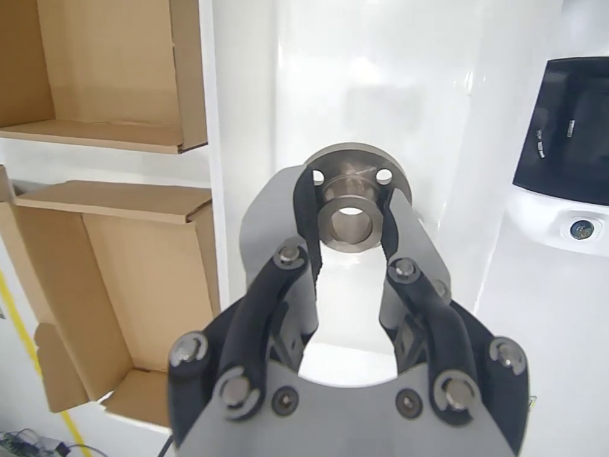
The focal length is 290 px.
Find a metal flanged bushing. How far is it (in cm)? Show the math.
Position in the image: (355, 177)
Edges: (352, 143), (371, 247)
Size in pixels = √((371 − 352)² + (247 − 143)²) = 106 px
True size ≈ 4.8 cm
Distance from the camera = focal length × true size ÷ size in pixels = 290 × 4.8 ÷ 106 = 13.1 cm
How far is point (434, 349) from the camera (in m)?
0.068
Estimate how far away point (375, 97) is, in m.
0.259
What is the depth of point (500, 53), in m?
0.234
